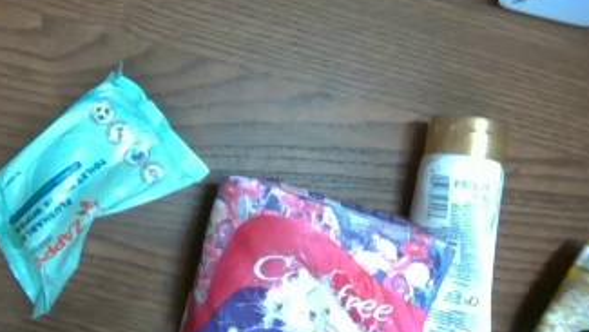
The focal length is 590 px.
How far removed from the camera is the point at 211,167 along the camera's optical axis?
0.364 metres

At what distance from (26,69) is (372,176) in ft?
0.743

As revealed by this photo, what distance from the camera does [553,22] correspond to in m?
0.432

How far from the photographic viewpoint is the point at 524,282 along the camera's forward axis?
0.410 m

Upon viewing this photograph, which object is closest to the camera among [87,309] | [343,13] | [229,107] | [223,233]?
[223,233]

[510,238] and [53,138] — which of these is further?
[510,238]

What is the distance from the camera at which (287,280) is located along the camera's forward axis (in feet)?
0.997

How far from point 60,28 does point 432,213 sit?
0.820 ft

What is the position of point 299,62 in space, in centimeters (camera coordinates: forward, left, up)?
(38.4, -0.3, 6.7)

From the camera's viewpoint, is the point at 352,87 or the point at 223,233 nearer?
the point at 223,233

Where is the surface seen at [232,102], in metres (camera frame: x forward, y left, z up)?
(0.371, 0.040, 0.040)

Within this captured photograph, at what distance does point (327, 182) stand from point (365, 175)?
0.086 ft

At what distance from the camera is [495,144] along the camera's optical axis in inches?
14.06

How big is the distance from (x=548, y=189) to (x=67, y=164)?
31.6 cm

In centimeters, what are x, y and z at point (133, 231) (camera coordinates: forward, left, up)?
(34.9, 9.8, -3.9)

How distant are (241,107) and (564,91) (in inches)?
9.05

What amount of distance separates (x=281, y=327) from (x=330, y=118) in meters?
0.144

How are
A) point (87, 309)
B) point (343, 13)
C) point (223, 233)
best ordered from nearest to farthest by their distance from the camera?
point (223, 233)
point (87, 309)
point (343, 13)

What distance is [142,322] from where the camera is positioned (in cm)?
34.7

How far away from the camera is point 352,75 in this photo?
392 millimetres

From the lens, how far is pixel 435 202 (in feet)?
1.163

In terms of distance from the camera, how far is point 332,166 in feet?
1.257

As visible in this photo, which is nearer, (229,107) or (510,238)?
(229,107)
